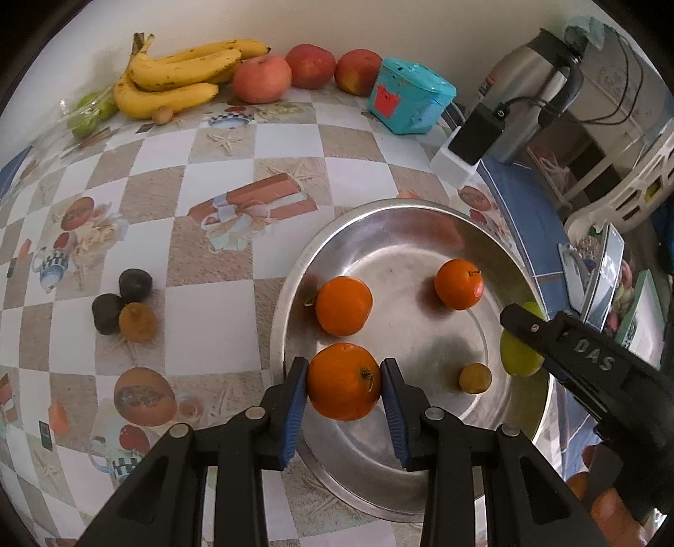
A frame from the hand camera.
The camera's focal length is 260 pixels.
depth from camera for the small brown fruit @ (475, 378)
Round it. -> 16 centimetres
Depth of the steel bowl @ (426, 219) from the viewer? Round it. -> 19 centimetres
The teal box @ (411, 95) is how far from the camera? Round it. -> 21 centimetres
